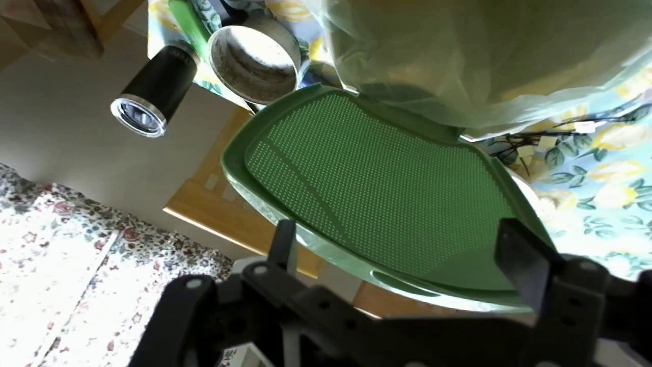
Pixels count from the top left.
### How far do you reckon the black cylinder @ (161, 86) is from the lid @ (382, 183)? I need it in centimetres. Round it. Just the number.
49

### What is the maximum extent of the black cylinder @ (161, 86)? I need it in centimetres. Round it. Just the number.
18

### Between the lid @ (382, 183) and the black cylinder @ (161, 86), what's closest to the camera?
lid

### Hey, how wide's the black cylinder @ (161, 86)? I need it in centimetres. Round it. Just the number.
9

